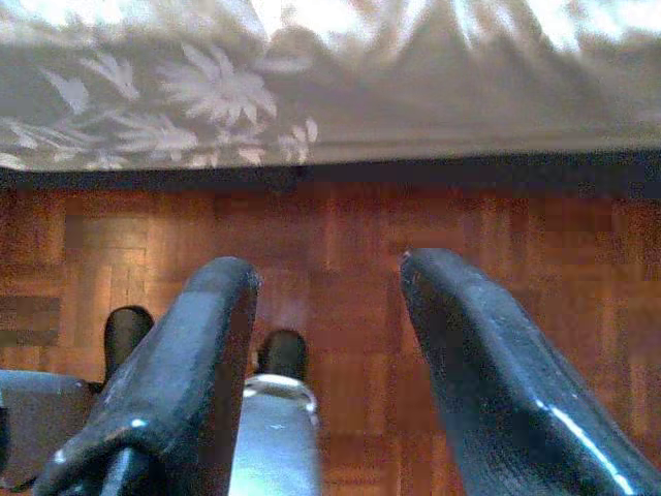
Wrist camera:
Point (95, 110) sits 35.1 centimeters from the camera.
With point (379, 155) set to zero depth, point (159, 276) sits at 24.8 centimeters.
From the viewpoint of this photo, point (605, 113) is 35.2 centimeters away.
